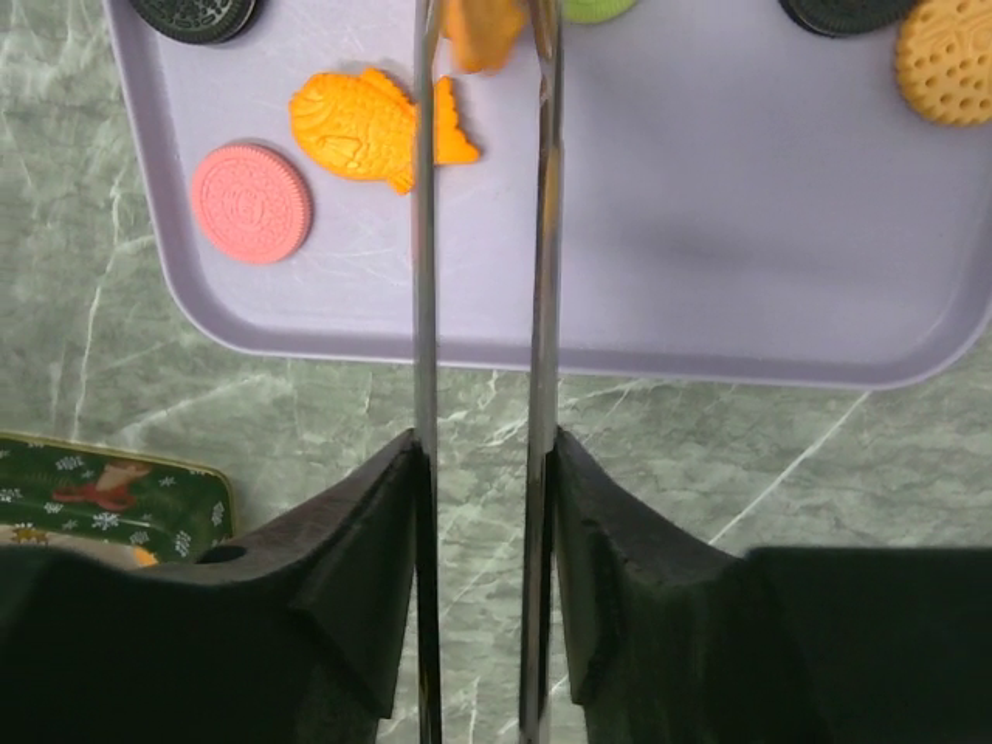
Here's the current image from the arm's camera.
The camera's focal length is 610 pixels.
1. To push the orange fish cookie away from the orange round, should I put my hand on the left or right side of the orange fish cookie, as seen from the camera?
Right
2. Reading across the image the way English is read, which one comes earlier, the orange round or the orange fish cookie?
The orange fish cookie
